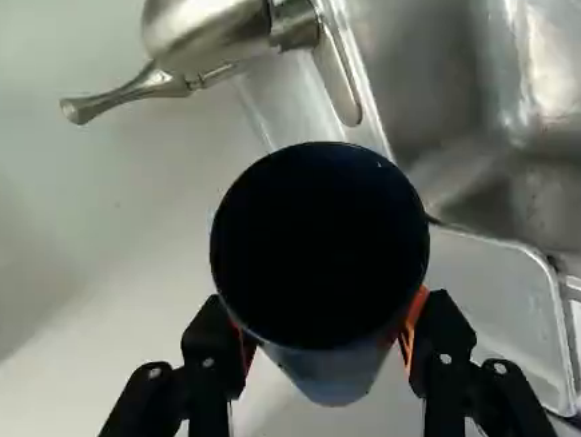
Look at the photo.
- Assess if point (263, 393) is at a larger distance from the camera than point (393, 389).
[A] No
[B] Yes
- [B] Yes
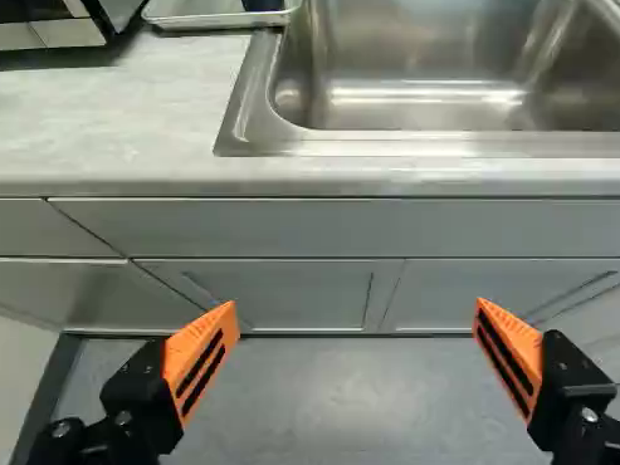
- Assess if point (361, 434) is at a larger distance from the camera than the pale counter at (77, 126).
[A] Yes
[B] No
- [A] Yes
